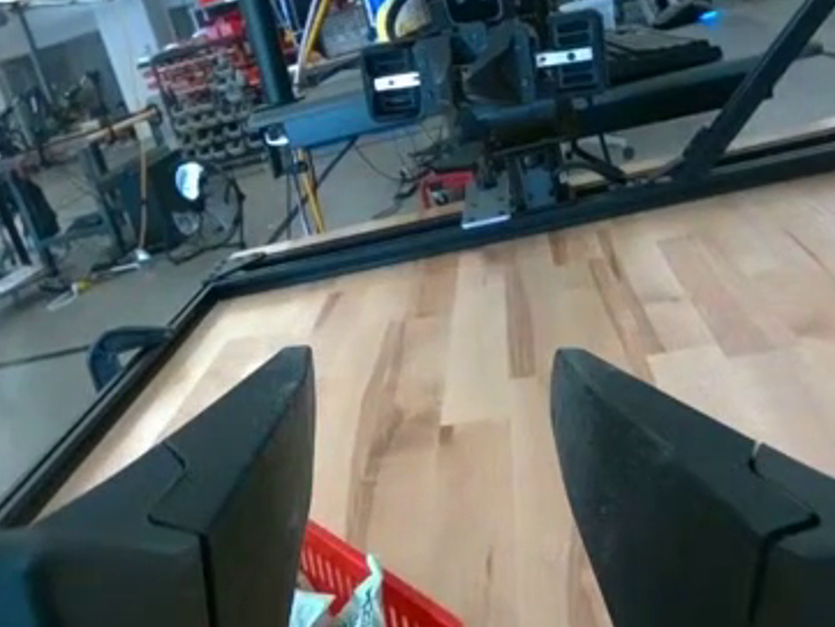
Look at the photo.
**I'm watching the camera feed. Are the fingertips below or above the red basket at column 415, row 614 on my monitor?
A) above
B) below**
A

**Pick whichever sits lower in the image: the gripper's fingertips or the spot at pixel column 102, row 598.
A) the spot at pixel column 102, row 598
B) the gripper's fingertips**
A

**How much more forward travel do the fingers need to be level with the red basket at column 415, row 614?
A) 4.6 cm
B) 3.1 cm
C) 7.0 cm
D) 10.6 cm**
D

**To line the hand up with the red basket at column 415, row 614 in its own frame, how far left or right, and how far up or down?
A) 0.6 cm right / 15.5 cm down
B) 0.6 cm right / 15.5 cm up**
A

